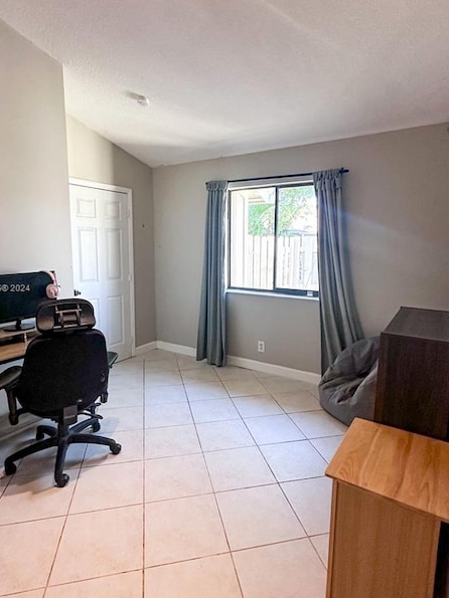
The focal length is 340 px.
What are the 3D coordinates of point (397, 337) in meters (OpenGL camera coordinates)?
(0.72, -0.16, -1.45)

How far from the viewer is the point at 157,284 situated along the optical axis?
4.70 m

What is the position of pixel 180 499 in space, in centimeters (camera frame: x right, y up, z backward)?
(-25, -114, -199)

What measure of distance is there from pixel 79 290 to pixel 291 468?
2.75 m

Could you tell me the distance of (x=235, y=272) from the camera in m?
4.09

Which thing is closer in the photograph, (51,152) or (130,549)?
(130,549)

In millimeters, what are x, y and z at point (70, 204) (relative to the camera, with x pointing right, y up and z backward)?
(-1626, 1007, -3561)

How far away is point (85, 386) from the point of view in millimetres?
2127

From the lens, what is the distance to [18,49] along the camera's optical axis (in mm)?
2417

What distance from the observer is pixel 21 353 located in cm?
223

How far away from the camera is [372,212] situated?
3.10 m

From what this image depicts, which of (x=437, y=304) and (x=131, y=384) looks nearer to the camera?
(x=437, y=304)

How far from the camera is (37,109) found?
2600 mm

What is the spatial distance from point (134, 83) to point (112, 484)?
284cm

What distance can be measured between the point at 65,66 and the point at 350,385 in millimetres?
3502

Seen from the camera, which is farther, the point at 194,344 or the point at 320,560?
the point at 194,344

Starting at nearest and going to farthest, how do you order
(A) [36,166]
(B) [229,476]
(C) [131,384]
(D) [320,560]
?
(D) [320,560] → (B) [229,476] → (A) [36,166] → (C) [131,384]

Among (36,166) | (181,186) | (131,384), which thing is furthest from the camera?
(181,186)

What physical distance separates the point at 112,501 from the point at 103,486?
147 mm

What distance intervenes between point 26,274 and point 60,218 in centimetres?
64

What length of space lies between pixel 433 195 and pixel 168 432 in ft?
9.52

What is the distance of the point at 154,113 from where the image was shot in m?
3.02

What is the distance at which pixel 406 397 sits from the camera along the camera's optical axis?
4.79ft
